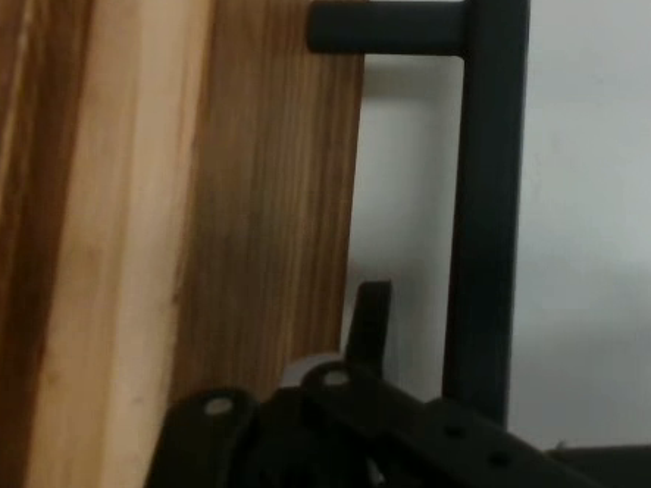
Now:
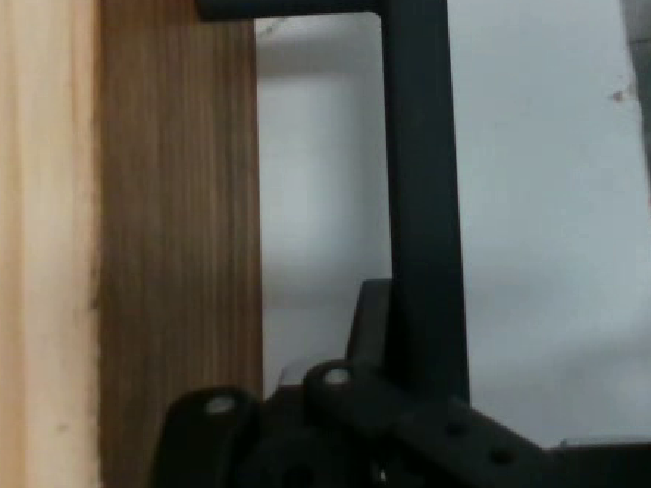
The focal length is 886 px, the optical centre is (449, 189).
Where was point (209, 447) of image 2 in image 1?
on the gripper
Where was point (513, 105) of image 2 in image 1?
out of view
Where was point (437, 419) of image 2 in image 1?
on the gripper
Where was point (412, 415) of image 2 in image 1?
on the gripper
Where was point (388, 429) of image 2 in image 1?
on the gripper
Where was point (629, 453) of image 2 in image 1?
on the gripper
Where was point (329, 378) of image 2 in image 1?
on the gripper
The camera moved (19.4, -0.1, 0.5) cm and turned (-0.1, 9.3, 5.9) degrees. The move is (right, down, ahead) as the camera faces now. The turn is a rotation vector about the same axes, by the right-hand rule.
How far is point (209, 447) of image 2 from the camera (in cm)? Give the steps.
Same point in image 1: it moves with the camera, so can't triangulate
Depth by eye ≈ 11.5 cm
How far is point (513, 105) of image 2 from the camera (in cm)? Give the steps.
Same point in image 1: out of view, so can't triangulate
Depth by eye ≈ 25.6 cm
